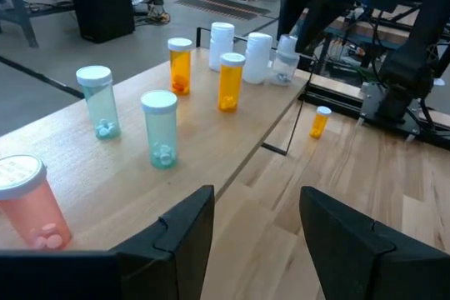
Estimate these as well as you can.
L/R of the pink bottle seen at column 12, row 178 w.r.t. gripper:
left
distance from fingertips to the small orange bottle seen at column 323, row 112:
44.6 centimeters
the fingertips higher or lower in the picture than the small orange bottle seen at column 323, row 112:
lower
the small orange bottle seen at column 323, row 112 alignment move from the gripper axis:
15.3 centimeters to the right / 4.8 centimeters down
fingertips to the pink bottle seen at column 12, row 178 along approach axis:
1.7 centimeters
